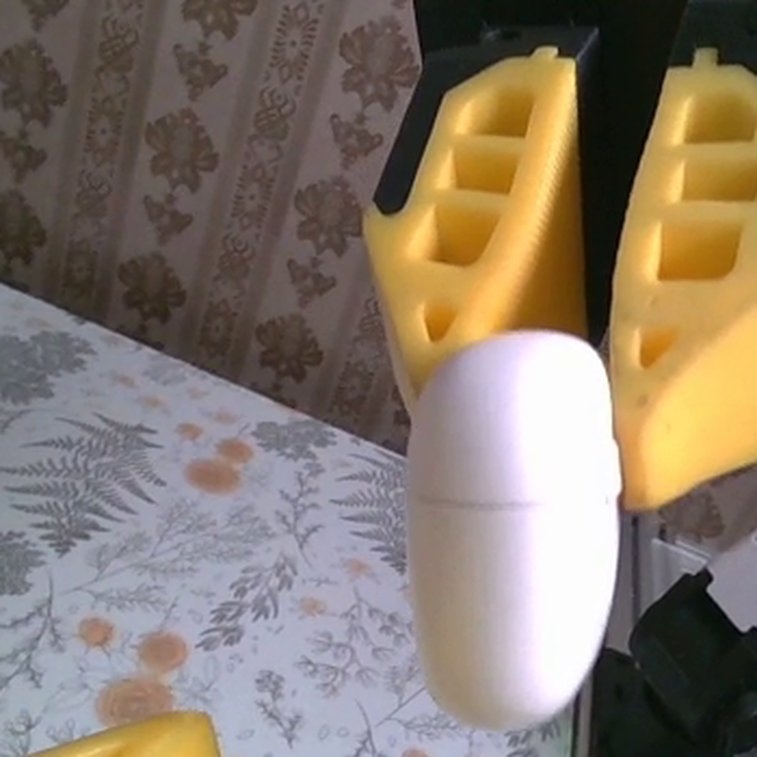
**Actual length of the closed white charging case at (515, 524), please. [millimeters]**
43 mm

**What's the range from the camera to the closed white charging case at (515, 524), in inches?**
3.3 in

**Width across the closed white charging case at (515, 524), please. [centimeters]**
2.3 cm

